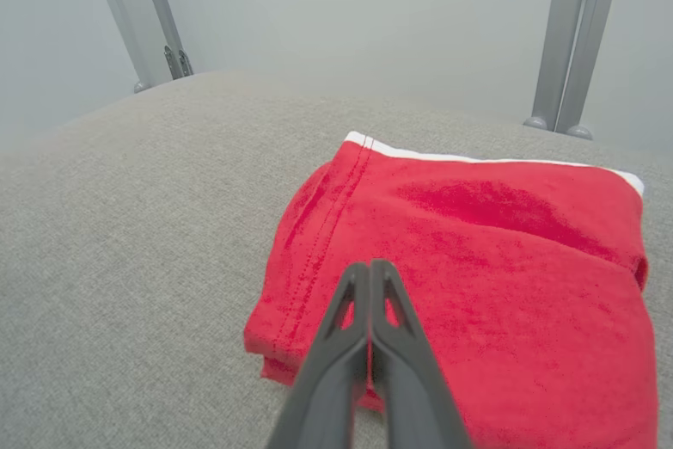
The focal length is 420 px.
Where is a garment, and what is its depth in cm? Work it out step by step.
Location: (509, 235)
Endpoints: (292, 199), (655, 377)
Size in pixels = √((655 - 292)² + (377 - 199)²) = 404 px
Physical size ≈ 15.7 cm
Depth = focal length · physical size / size in pixels = 420 · 15.7 / 404 = 16.3 cm
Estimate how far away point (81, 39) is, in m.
0.83
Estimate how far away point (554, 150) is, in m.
0.33
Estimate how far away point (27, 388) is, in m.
0.21
